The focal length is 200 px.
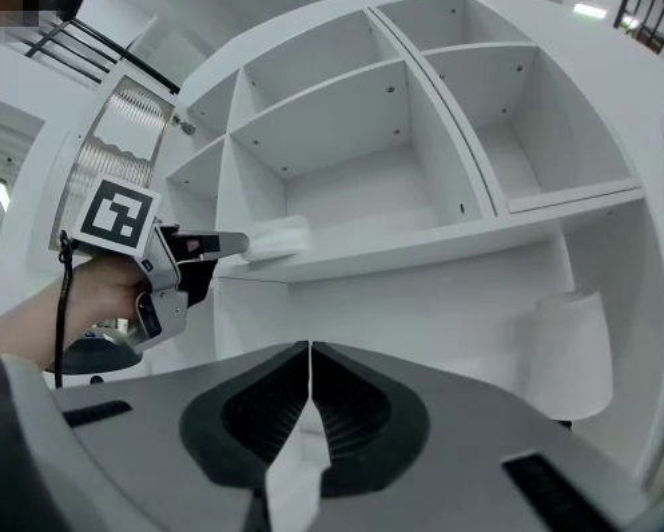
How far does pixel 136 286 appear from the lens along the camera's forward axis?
14.3 centimetres

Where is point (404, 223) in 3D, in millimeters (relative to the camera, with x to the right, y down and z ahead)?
(173, -98, 467)

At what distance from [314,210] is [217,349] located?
416 mm

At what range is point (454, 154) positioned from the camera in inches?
8.92

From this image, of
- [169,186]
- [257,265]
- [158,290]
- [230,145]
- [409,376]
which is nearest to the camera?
[409,376]

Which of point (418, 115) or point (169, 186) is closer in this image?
point (418, 115)

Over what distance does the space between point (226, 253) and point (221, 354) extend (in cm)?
19.4

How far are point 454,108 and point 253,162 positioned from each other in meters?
0.443

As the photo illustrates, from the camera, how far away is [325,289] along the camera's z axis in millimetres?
515

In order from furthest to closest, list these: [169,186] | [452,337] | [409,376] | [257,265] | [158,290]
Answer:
1. [169,186]
2. [452,337]
3. [257,265]
4. [158,290]
5. [409,376]

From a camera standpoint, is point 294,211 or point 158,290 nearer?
point 158,290

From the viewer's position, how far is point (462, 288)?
414 millimetres

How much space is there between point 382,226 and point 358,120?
9.96 inches

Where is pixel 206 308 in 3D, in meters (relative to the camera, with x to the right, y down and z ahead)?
(-0.389, 0.138, 0.557)

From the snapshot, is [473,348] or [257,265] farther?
[473,348]

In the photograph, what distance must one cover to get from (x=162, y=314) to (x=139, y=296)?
0.028m

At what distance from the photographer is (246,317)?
366mm

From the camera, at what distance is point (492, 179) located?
19.5 cm

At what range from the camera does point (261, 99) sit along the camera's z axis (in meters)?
0.511

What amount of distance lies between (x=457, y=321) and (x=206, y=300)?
0.685m

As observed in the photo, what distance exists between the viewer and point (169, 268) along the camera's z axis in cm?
15.0

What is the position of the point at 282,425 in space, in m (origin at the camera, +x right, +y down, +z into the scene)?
(-0.023, 0.081, 0.086)

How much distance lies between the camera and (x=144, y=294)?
0.467 ft
